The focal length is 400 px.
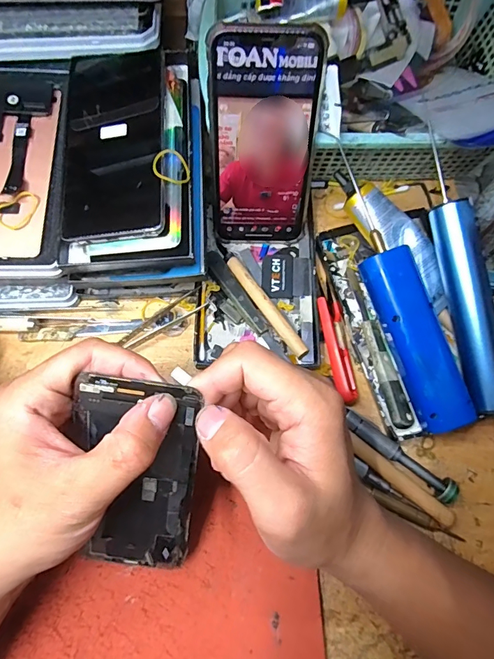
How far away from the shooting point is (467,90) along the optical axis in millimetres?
343

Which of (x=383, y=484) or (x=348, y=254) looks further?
(x=348, y=254)

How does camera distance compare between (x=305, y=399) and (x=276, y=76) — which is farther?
(x=276, y=76)

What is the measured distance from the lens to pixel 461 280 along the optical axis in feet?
0.964

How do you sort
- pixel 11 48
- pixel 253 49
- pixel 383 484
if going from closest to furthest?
pixel 253 49 < pixel 383 484 < pixel 11 48

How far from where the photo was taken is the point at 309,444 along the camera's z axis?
7.38 inches

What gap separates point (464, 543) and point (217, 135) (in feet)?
1.104

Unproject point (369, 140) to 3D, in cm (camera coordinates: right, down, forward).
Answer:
(9.3, -14.3, 30.4)

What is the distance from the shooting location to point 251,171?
30.8 centimetres

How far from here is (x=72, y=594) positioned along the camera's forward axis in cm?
26.4

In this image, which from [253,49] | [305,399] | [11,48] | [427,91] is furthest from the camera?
[427,91]

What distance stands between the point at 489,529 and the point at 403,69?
37.5 centimetres

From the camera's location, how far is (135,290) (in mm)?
337

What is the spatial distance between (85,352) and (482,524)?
0.290 m

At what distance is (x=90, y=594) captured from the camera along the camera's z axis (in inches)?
10.40

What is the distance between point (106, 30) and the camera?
31.6cm

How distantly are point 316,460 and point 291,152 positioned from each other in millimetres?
221

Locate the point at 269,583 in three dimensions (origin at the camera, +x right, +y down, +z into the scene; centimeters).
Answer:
(1.5, 16.9, 26.8)

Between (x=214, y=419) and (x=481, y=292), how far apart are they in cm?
22.3

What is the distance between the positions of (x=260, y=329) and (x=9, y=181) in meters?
0.221

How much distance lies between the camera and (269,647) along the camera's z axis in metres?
0.255

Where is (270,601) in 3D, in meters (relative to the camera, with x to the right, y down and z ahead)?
(0.016, 0.178, 0.264)

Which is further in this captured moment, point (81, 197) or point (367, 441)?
point (81, 197)
